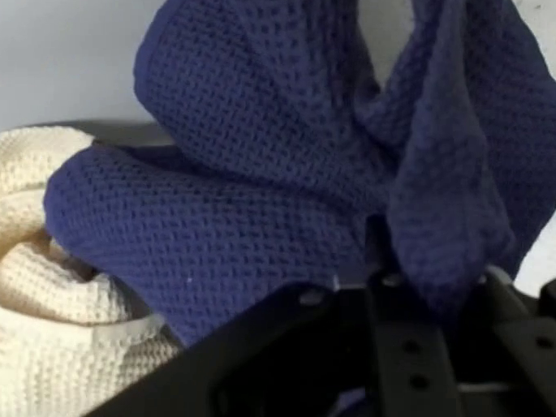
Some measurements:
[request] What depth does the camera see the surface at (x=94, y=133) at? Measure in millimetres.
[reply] 299
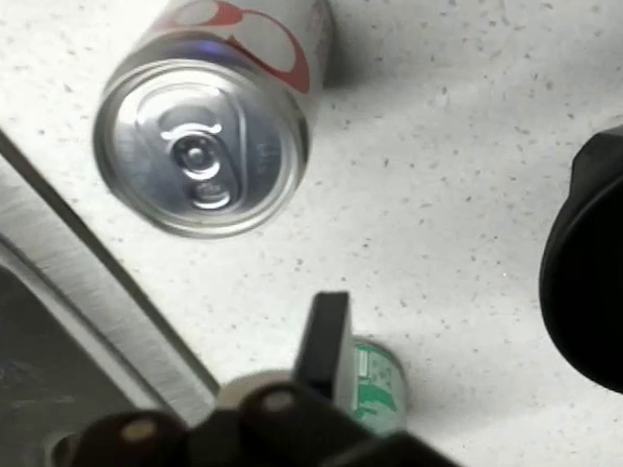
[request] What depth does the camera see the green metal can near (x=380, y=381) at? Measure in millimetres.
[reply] 360
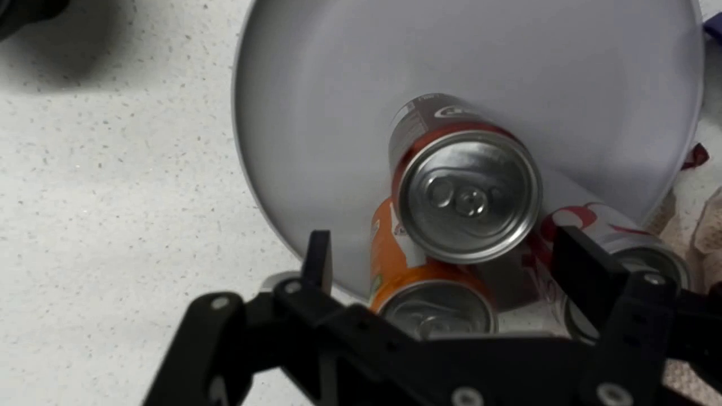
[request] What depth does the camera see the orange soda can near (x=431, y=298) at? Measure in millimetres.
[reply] 176
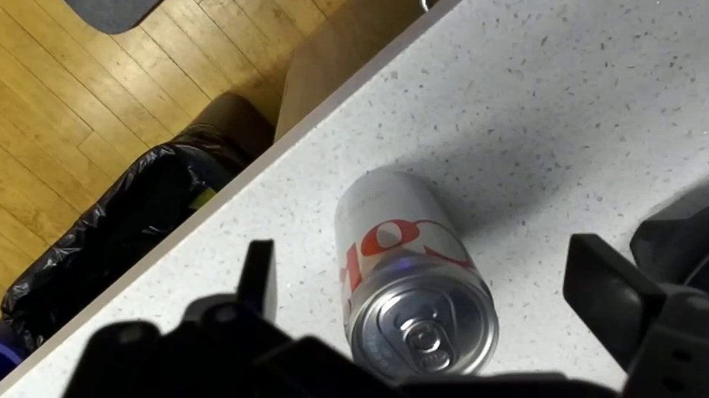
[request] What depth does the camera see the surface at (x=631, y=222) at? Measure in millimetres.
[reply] 307
